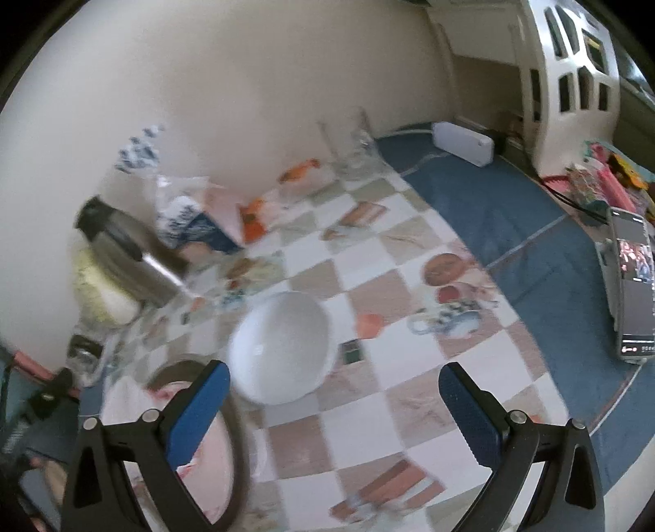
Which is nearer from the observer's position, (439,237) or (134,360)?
(439,237)

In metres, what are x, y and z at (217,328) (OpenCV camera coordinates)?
(-0.170, 0.060, 0.345)

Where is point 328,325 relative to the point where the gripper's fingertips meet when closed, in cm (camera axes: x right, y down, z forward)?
(-0.4, -0.4, 8.9)

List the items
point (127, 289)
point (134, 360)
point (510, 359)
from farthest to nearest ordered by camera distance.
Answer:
point (127, 289)
point (134, 360)
point (510, 359)

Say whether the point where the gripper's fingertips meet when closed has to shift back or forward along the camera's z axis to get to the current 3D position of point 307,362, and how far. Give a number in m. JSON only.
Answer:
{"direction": "forward", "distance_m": 0.106}

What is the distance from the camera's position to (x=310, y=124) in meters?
0.418

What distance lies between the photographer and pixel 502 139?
1.040 feet

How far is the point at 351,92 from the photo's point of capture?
38.1 cm

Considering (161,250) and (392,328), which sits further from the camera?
(161,250)

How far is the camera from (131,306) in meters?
0.447

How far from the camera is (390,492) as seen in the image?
161 millimetres

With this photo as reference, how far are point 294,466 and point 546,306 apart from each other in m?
0.304

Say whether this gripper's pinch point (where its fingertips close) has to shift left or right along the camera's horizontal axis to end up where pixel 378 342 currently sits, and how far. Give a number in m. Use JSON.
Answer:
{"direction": "right", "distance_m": 0.045}

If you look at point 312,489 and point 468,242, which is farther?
point 468,242

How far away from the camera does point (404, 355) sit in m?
0.228

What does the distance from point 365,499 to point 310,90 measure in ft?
1.964

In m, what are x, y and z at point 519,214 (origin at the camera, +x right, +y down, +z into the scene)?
(0.245, -0.097, 0.252)

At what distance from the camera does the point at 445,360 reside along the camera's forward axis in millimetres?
210

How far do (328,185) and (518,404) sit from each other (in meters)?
0.431

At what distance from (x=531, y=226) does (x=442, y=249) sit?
131 millimetres

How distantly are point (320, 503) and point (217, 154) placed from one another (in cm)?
57.0

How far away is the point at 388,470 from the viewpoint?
0.571 ft

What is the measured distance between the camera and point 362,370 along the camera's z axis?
23.7 cm

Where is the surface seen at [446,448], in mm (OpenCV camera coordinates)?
(98, 137, 167)

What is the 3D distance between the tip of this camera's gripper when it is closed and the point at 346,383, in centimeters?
12.1

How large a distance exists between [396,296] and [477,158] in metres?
0.276

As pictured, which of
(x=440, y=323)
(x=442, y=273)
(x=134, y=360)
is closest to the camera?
(x=440, y=323)
